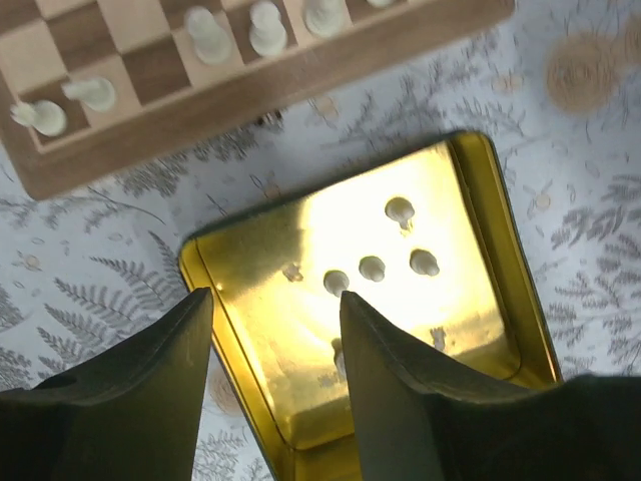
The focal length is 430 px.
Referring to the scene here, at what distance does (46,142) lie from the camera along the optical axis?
0.752 ft

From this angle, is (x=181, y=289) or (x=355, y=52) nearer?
(x=355, y=52)

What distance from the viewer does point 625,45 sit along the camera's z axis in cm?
26.8

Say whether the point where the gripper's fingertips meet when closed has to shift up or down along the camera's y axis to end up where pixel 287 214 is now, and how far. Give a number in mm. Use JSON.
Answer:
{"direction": "up", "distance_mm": 36}

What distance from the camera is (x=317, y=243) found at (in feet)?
0.89

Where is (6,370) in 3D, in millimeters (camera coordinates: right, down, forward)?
(-216, 89, 275)

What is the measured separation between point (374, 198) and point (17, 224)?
0.23 m

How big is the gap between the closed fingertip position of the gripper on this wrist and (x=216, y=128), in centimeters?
12.8

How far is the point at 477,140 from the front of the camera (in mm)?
227

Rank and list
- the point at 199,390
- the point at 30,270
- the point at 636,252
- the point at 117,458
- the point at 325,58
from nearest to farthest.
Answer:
the point at 117,458, the point at 199,390, the point at 325,58, the point at 30,270, the point at 636,252

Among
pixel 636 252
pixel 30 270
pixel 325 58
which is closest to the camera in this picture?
pixel 325 58

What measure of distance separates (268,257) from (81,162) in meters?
0.12

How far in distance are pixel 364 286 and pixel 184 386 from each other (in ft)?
0.62

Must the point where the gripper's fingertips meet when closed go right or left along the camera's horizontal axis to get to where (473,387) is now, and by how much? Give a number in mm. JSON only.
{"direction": "right", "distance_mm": 39}

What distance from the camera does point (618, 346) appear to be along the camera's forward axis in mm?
302

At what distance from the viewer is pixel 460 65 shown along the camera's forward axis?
263 millimetres

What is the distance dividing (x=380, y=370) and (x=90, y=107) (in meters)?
0.22

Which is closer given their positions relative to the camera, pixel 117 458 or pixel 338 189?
pixel 117 458

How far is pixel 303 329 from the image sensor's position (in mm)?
281

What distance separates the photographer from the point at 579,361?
0.30 metres

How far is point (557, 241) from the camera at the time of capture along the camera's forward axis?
0.29 meters

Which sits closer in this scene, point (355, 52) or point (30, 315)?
point (355, 52)

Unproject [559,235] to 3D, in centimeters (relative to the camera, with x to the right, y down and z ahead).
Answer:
(15.1, -0.3, 28.6)

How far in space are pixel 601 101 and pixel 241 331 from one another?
263mm

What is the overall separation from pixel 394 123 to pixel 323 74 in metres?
0.06

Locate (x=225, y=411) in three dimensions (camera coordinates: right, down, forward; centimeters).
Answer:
(-6.6, 11.8, 29.1)

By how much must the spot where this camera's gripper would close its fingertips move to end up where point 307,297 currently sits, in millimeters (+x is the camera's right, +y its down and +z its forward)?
(6, 16, 129)
